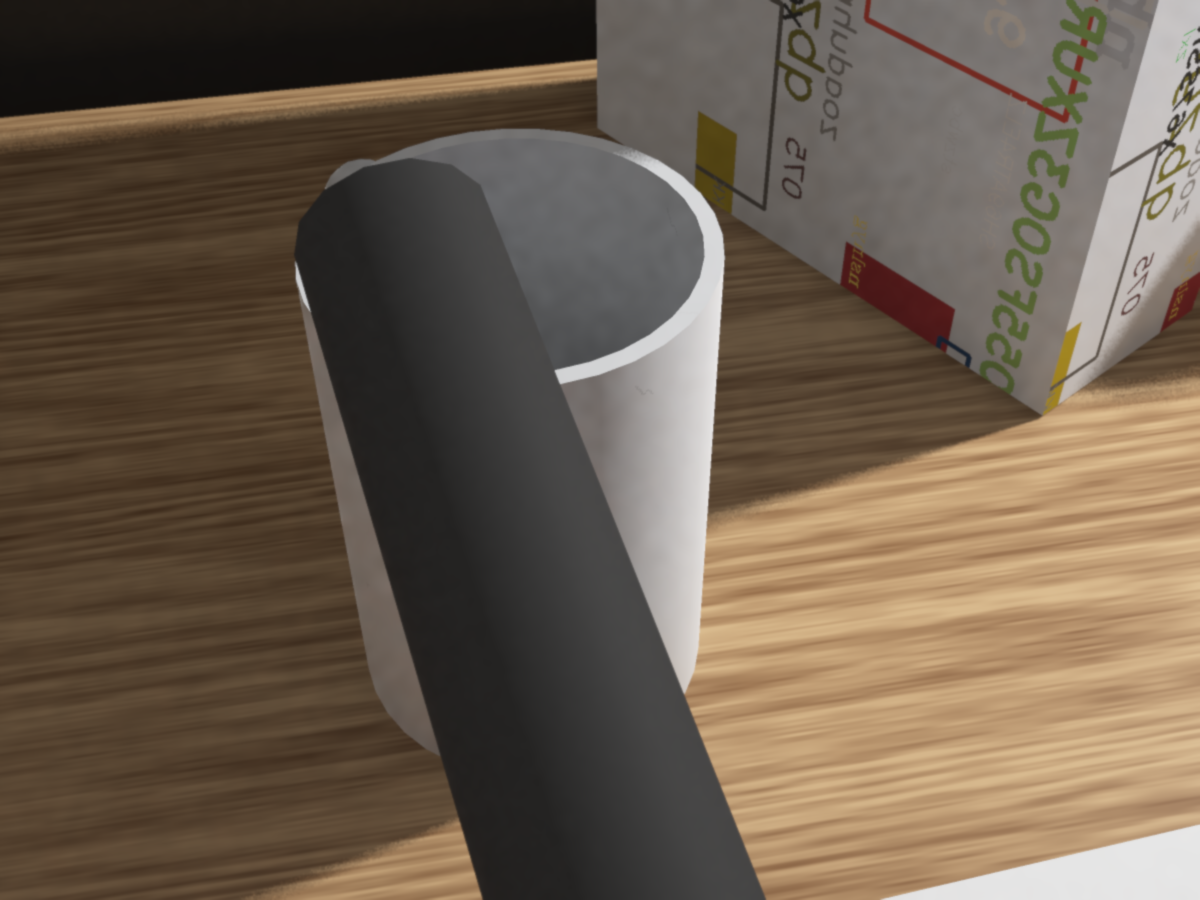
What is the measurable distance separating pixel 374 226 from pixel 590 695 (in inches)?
2.19

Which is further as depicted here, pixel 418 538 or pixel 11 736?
pixel 11 736

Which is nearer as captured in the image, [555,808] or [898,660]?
[555,808]

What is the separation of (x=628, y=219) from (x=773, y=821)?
0.11 m

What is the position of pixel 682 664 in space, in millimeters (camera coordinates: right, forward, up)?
(15, 278, -40)

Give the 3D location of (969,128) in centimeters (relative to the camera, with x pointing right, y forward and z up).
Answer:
(7.9, 31.8, 6.9)

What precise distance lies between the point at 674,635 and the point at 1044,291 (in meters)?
0.12

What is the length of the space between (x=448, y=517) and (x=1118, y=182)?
0.21m

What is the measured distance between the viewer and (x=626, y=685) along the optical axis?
0.400 feet

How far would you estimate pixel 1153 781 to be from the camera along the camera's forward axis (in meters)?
0.27

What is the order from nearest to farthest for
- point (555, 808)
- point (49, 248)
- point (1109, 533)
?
point (555, 808) → point (1109, 533) → point (49, 248)

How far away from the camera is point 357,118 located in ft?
1.42

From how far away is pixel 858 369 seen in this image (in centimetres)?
35.4

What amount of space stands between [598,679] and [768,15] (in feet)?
0.86

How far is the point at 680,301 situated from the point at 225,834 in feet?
0.41

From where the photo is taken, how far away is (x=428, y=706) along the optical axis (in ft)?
0.43

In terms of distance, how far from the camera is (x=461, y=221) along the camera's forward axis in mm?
152

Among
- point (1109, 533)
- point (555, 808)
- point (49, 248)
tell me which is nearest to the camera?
point (555, 808)

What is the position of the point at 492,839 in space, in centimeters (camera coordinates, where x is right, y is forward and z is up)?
(-0.9, 11.8, -3.1)

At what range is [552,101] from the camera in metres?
0.44

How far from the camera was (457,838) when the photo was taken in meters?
0.27

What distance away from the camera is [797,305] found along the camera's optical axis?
37.1cm

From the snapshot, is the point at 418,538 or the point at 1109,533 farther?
the point at 1109,533
